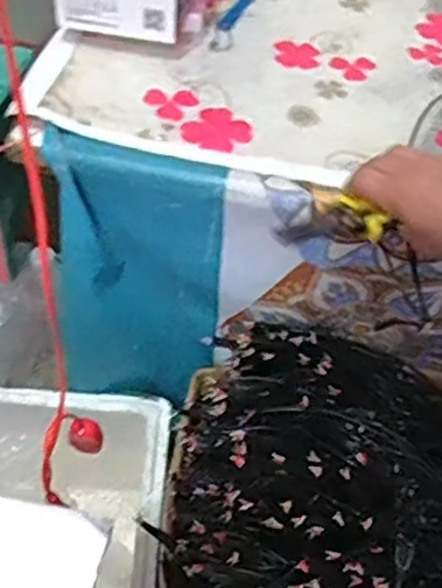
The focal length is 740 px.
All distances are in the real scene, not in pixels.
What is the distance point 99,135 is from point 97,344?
24.8 cm

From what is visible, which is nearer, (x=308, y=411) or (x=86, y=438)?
(x=86, y=438)

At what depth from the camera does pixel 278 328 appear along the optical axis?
772 mm

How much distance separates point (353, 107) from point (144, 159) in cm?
21.2

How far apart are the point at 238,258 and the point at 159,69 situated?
0.656 ft

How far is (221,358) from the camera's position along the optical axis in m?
0.845

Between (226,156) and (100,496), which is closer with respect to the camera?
(226,156)

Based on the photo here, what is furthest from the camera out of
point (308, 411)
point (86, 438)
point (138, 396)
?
point (138, 396)

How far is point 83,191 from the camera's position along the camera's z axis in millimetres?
690

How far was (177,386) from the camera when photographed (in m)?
0.878

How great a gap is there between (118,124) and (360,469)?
379 mm

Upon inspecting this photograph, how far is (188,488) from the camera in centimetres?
70.8

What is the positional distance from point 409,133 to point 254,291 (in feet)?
0.685

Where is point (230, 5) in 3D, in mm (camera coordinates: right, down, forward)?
(9, -307, 842)

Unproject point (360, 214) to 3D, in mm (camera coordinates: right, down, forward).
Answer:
(111, -62, 606)

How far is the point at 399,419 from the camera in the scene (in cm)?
75.3

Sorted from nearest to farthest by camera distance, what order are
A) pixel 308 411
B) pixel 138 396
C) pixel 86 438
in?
pixel 86 438, pixel 308 411, pixel 138 396

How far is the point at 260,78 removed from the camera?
2.506ft

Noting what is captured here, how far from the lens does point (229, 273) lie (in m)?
0.759

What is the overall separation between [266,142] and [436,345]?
29.6cm

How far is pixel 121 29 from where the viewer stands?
75.5 cm

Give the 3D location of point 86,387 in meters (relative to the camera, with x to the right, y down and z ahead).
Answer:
(-0.158, 0.111, 0.862)
